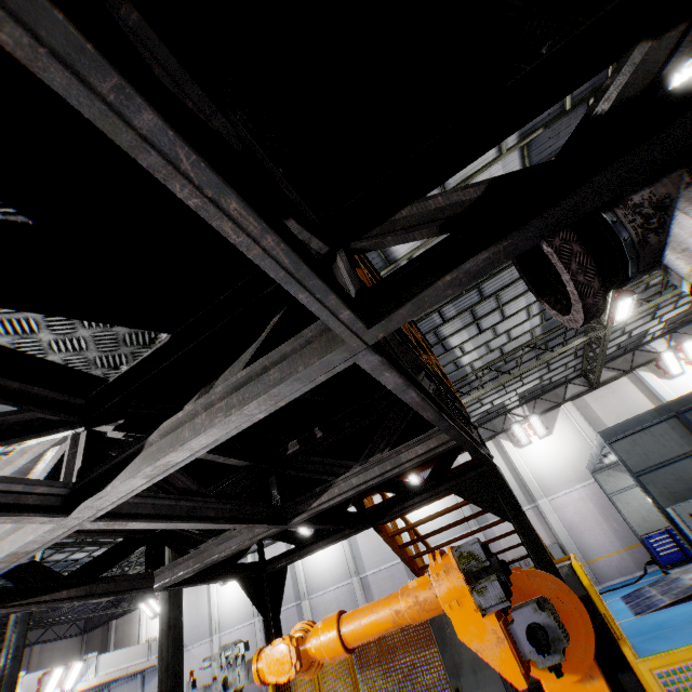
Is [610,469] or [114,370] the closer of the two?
[114,370]

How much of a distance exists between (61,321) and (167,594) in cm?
1051

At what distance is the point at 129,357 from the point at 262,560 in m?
4.80

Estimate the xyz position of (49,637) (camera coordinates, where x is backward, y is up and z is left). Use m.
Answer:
(-29.00, -24.42, 24.88)

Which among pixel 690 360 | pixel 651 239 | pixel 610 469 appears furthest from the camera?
pixel 690 360

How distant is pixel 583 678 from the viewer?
151 cm

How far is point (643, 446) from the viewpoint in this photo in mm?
10133

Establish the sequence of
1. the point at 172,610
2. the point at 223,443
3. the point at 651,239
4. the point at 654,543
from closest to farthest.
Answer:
1. the point at 651,239
2. the point at 223,443
3. the point at 172,610
4. the point at 654,543

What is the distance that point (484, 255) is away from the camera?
1.30 meters

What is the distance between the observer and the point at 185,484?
280 cm

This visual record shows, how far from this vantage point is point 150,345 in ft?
7.27

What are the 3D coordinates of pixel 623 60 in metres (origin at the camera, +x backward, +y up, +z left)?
(-1.38, 1.14, -1.11)

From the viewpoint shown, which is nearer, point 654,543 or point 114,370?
point 114,370

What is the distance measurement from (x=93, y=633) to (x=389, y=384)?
44423mm

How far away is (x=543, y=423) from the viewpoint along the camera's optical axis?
20047mm

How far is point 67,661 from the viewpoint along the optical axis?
29.2 m

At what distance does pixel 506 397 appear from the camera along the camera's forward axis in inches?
770

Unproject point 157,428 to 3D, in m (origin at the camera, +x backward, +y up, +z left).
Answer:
(-1.86, -0.44, 1.01)

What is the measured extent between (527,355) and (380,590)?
16.2m

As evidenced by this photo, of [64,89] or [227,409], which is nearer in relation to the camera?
[64,89]

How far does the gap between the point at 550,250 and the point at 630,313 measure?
46.9 feet

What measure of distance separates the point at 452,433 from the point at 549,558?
240 cm

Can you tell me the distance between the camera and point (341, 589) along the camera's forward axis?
21.8 meters
